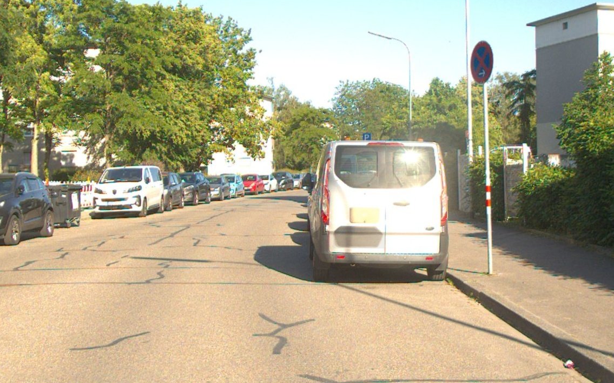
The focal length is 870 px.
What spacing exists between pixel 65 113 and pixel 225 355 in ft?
184

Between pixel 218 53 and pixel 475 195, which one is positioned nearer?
pixel 475 195

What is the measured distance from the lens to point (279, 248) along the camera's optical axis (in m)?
17.9

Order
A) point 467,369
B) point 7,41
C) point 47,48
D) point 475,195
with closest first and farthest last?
point 467,369 < point 475,195 < point 7,41 < point 47,48

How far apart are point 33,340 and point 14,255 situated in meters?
9.95

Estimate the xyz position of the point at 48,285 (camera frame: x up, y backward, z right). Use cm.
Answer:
(-126, -1231, -364)

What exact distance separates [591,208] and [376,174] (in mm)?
5258

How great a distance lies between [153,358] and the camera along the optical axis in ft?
24.1

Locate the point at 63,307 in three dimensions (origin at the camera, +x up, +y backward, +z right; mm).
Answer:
(-1279, -10122, -2819)

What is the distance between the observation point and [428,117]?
50.4 meters

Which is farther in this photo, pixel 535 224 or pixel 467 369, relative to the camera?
pixel 535 224

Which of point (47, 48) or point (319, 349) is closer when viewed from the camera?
point (319, 349)

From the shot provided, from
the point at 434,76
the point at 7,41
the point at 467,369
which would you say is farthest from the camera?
the point at 434,76

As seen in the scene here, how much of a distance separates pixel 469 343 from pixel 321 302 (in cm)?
283

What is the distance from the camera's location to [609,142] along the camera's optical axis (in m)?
15.2

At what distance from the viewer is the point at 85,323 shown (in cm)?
902

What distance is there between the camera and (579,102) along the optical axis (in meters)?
78.6

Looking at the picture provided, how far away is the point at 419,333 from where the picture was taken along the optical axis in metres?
8.60

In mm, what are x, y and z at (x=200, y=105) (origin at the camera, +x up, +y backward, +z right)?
(7315, -77029, -9393)

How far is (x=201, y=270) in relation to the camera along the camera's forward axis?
13.9 meters

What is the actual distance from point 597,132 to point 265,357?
390 inches

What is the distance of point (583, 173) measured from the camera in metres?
15.7

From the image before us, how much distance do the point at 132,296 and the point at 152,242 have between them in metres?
8.39
